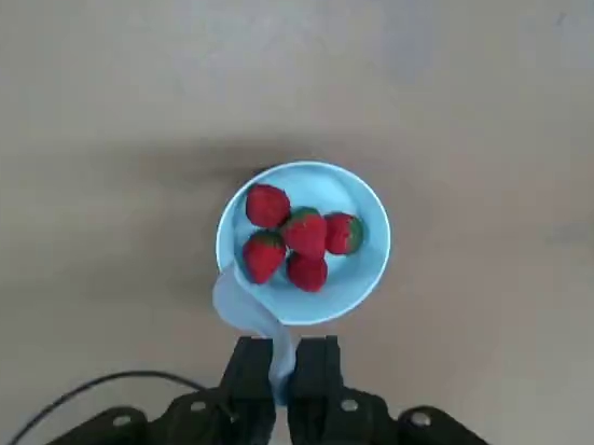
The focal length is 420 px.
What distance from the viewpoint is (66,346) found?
13.18 inches

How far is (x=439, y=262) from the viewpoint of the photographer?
355 millimetres

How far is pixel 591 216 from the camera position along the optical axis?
362 millimetres

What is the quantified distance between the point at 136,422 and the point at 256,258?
0.196 metres

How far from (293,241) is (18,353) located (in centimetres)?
23.7

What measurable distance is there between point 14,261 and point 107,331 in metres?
0.084

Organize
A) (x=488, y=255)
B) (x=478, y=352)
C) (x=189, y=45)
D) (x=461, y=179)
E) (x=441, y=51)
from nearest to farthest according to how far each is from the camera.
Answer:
(x=189, y=45), (x=441, y=51), (x=461, y=179), (x=488, y=255), (x=478, y=352)

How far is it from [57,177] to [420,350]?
331 mm

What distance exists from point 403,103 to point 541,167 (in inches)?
5.36

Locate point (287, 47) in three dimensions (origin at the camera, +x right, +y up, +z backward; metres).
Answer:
(-0.006, 0.120, -0.288)

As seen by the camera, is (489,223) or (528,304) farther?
(528,304)

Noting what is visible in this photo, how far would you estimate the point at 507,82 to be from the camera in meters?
0.315

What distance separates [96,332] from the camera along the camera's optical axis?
33.4 cm

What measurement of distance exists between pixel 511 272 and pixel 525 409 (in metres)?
0.170

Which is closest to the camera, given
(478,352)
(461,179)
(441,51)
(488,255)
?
(441,51)

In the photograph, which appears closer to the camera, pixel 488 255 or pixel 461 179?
pixel 461 179

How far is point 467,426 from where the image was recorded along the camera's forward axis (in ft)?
1.376

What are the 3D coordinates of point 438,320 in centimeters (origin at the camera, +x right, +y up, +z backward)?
(12.9, -9.0, -37.4)

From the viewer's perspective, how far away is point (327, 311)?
305 millimetres

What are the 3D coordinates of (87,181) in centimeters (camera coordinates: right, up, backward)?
(-14.7, 2.9, -29.8)

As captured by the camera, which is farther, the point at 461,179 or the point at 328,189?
the point at 461,179

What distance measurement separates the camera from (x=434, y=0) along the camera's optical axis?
291 millimetres

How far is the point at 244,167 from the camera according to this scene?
0.309 metres
